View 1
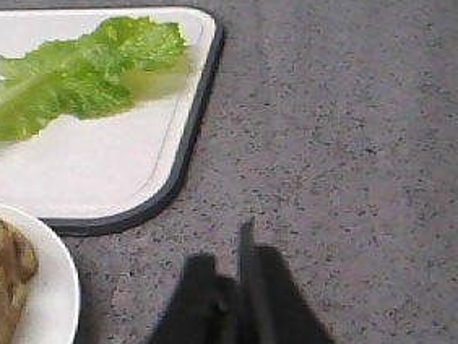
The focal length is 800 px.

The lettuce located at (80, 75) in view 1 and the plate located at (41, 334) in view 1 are 20.2cm apart.
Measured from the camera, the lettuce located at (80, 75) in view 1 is 51.0cm away.
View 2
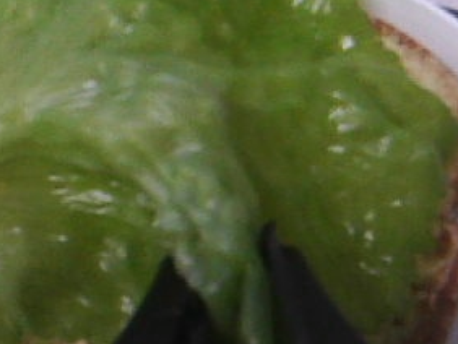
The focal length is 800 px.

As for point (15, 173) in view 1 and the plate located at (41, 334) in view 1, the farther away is point (15, 173) in view 1.
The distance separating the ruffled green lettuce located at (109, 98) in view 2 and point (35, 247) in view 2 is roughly 2.7cm.
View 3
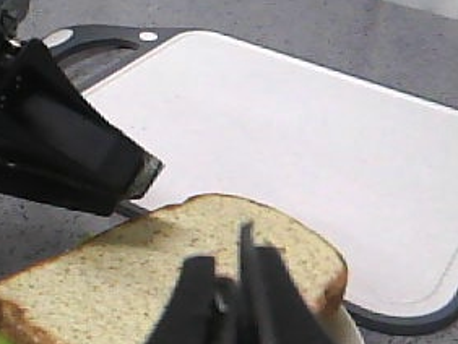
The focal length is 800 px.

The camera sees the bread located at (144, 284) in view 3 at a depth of 35.7cm.
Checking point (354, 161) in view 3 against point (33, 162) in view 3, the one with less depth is point (33, 162) in view 3.
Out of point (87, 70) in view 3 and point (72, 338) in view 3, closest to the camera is point (72, 338) in view 3.
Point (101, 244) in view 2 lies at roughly 12.9cm from the camera.
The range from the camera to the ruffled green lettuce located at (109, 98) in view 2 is 12.1cm.
